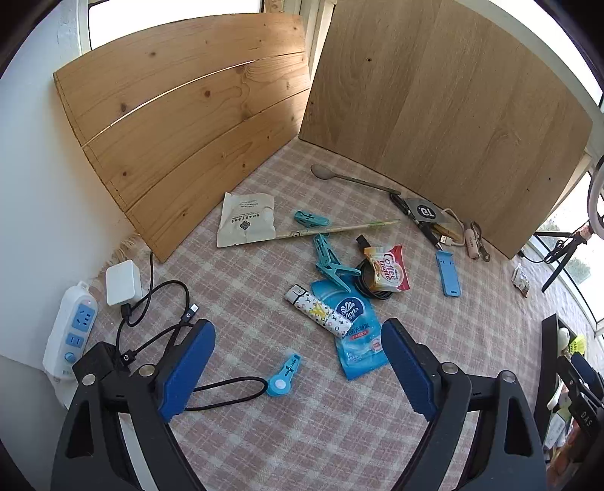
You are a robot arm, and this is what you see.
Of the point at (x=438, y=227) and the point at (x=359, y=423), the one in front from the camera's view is the point at (x=359, y=423).
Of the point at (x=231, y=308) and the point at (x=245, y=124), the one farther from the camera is the point at (x=245, y=124).
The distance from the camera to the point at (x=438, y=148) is 28.0 cm.
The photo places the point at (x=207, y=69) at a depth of 17.2 cm.
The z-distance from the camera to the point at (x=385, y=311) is 24.4 cm.
